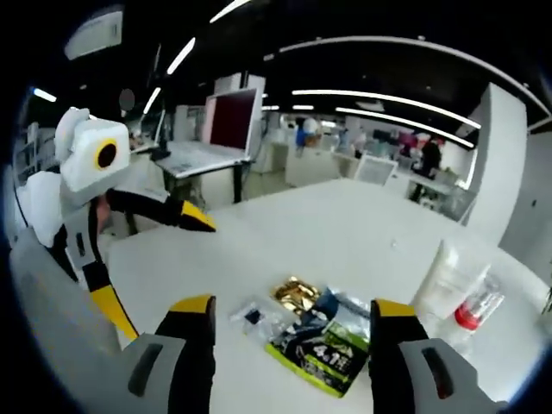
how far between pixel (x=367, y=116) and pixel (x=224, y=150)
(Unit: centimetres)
402.9 cm.
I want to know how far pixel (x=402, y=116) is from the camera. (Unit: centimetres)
302.6 cm.
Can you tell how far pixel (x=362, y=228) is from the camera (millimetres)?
510 mm.
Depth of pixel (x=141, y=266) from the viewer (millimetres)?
263 mm.
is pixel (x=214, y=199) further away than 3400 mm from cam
No.
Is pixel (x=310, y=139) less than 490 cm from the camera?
Yes.
